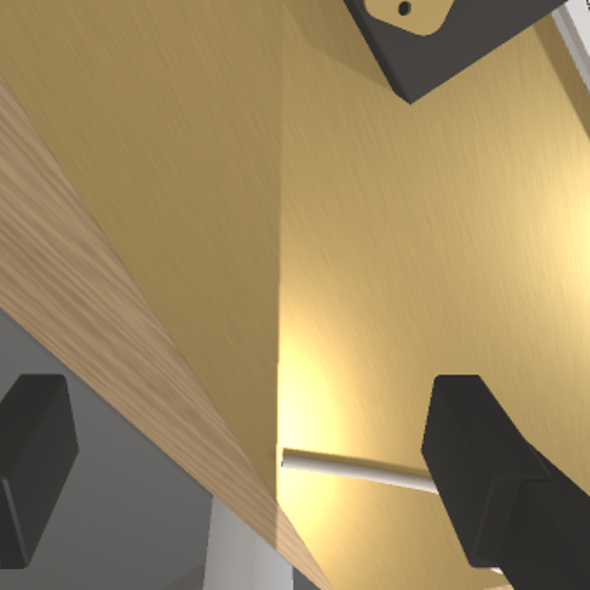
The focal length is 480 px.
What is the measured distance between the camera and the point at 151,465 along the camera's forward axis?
161.6cm

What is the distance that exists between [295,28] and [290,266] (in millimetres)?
97

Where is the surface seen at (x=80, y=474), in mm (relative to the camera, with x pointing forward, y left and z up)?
(1627, 740, -613)

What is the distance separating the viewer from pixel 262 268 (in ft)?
0.703

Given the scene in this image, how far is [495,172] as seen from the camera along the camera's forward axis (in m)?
0.196

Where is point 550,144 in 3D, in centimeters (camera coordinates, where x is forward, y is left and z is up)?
(19.1, -9.9, 5.9)

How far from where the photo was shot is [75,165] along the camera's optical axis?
0.602 ft

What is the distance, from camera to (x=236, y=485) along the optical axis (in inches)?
11.72

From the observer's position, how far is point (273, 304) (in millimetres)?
225

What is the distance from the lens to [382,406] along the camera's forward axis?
265 millimetres

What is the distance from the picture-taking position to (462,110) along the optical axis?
0.181 metres

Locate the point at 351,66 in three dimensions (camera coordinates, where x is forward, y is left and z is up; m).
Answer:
(0.170, -0.020, 0.084)

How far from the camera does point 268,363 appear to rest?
0.245 metres
